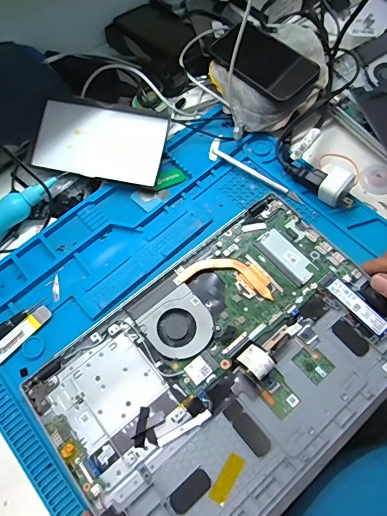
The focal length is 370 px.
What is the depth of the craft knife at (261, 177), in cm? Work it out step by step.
Opposite edges: (212, 140), (301, 204)
Actual size parallel to the image plane ≈ 14.5 cm
Size in the image = √((301 - 212)² + (204 - 140)²) = 110 px
Depth = focal length × actual size / size in the image = 370 × 14.5 / 110 = 48.8 cm
